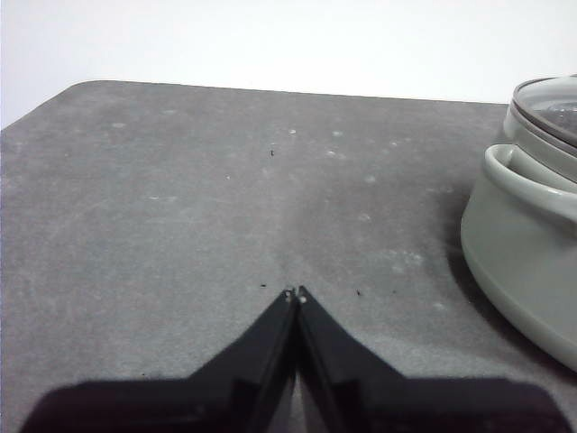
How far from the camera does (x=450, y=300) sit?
30.6 centimetres

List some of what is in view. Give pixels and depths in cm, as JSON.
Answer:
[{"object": "steamer", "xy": [522, 244], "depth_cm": 24.6}]

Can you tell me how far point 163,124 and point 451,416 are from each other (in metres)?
0.57

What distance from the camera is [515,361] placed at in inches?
10.36

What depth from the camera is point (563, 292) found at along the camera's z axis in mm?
229

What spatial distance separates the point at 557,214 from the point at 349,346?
17.9cm

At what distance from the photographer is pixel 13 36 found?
66.9cm

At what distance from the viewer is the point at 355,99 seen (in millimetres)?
729

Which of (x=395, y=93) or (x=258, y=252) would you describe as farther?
(x=395, y=93)

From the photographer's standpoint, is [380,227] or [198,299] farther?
[380,227]

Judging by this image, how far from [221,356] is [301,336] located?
0.94 inches

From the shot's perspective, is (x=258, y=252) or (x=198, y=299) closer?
(x=198, y=299)

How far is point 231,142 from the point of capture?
0.53m

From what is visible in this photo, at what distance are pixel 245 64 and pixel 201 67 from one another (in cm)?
7.7

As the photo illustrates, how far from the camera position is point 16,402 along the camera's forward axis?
217mm

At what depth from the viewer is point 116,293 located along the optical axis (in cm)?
28.9

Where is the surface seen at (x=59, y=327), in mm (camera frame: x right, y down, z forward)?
(-149, 70, 260)

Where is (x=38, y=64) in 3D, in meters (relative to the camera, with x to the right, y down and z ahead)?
(-0.434, -0.258, 0.695)
